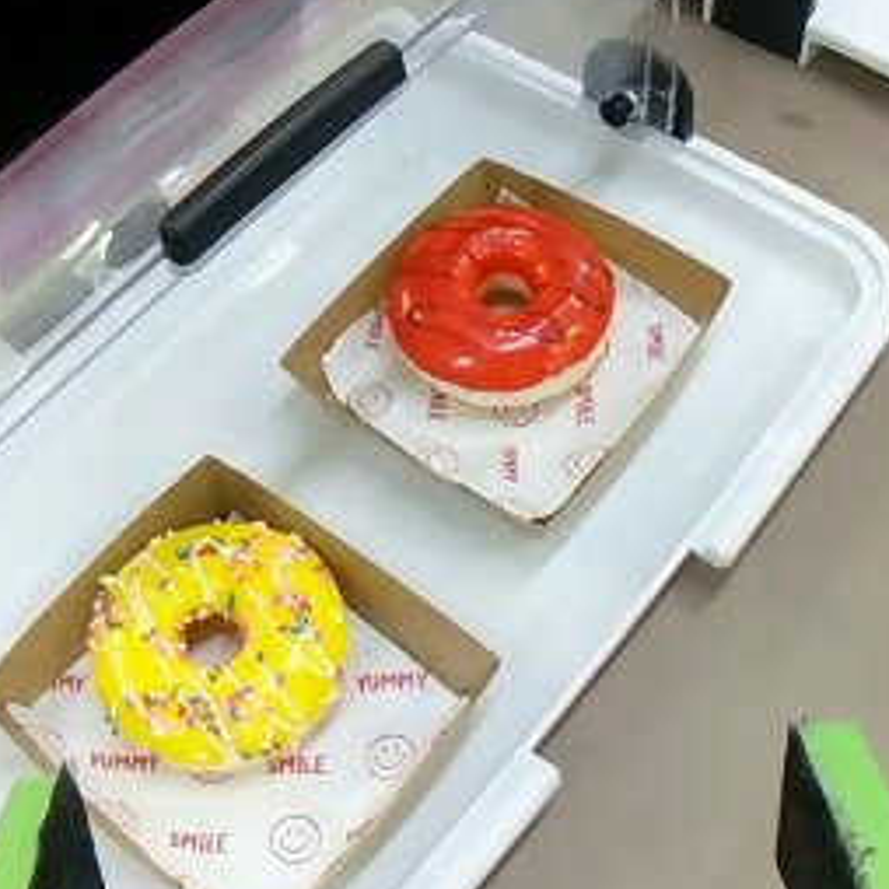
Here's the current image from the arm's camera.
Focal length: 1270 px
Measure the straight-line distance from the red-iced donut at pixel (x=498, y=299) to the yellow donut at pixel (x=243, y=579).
16.0 centimetres.
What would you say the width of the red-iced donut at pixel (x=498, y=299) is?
9.1 centimetres.
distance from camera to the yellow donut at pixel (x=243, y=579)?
44.4 centimetres.
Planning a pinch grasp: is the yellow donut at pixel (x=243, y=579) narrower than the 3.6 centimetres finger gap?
No.
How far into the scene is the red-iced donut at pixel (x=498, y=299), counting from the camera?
51.8 centimetres.
